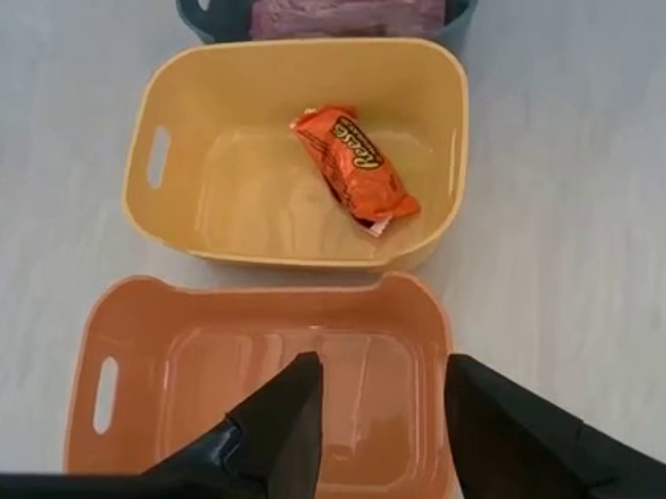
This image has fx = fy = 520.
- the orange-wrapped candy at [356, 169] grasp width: 0.031 m.
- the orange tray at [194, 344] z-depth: 0.267 m.
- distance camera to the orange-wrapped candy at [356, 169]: 0.260 m.
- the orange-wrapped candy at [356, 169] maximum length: 0.069 m.
